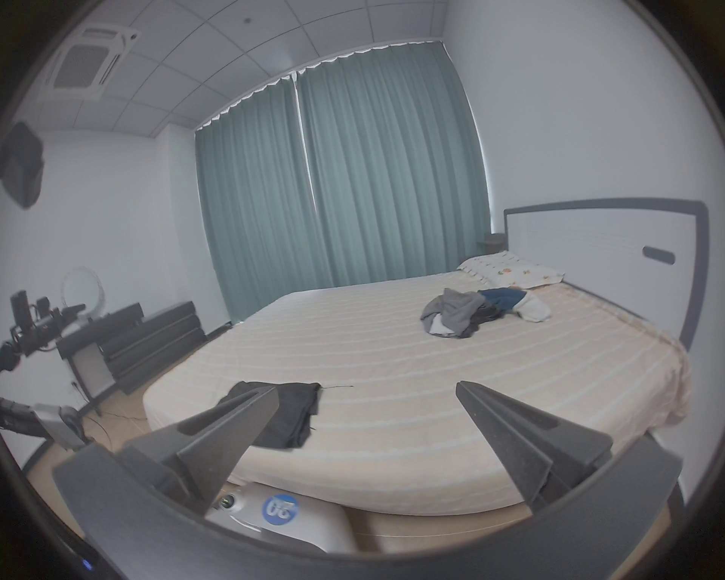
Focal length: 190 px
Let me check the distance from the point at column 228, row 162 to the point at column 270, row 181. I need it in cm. They're about 74.8 cm apart.
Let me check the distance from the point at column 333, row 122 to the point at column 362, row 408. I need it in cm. They're about 227.2 cm apart.
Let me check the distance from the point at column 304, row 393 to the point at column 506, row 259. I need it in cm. They're about 143.9 cm apart.
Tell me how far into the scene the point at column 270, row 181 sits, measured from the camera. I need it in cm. The point at column 270, row 181 sits about 184.3 cm away.
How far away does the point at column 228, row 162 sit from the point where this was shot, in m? Estimated at 1.847 m.
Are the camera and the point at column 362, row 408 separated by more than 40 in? No.
